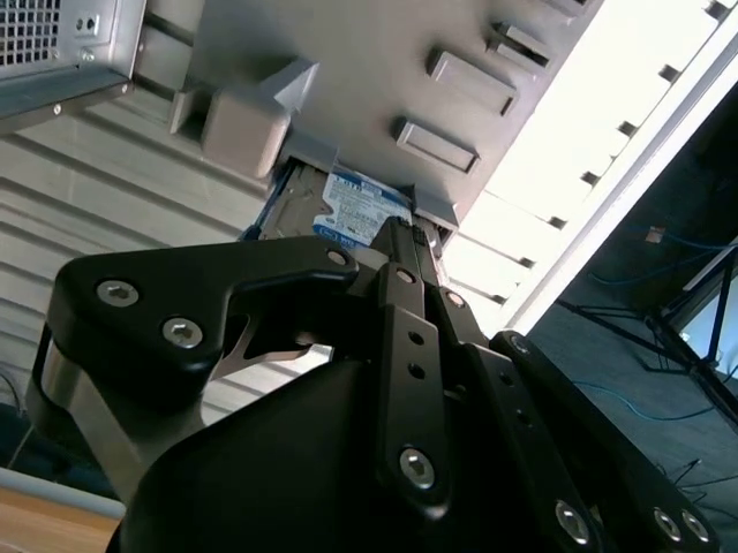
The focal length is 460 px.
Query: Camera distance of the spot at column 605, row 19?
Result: Around 279 mm
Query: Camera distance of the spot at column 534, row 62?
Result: Around 267 mm
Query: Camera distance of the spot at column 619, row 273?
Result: Around 1271 mm
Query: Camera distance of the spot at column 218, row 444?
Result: Around 63 mm
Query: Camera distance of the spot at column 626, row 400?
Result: Around 1512 mm
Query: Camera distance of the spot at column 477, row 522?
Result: Around 67 mm
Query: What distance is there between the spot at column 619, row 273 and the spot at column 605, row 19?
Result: Around 1149 mm
